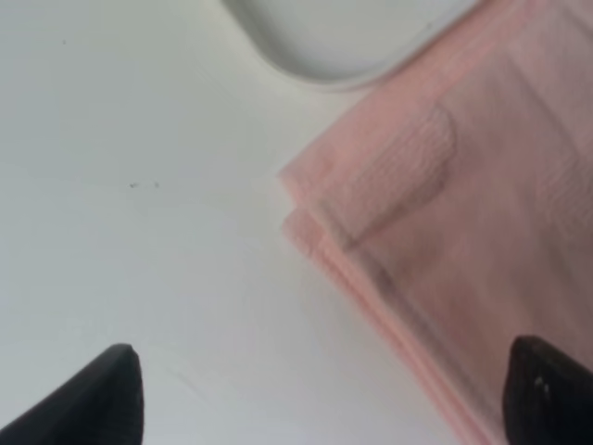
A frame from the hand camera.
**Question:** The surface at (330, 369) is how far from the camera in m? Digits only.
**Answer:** 0.177

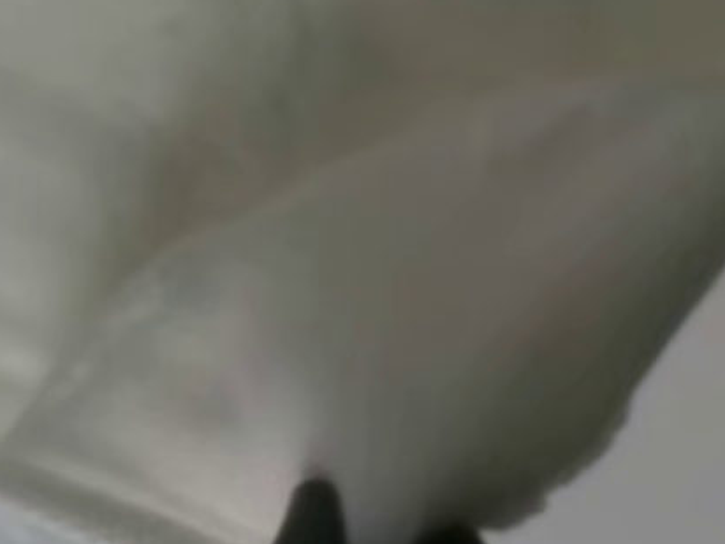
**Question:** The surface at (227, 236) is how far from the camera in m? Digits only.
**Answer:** 0.189

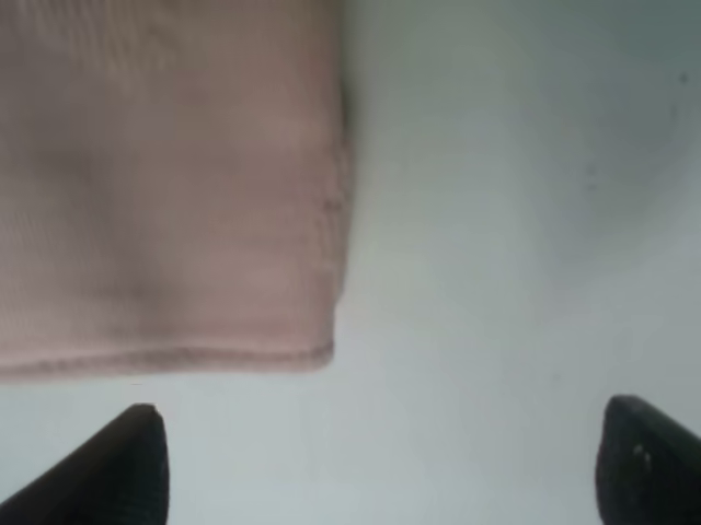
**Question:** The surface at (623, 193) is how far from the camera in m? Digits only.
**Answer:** 0.133

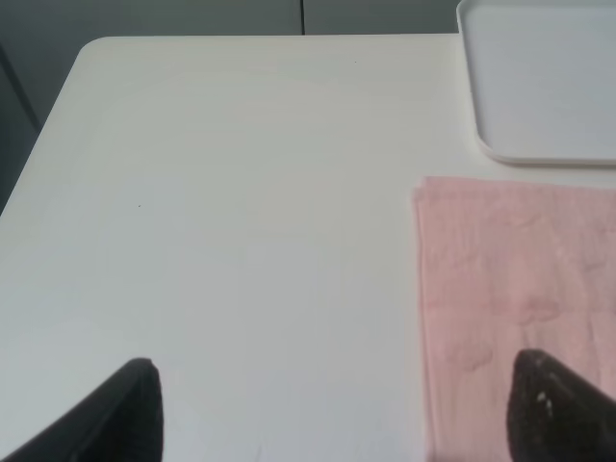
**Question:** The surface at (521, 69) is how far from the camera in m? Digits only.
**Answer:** 0.589

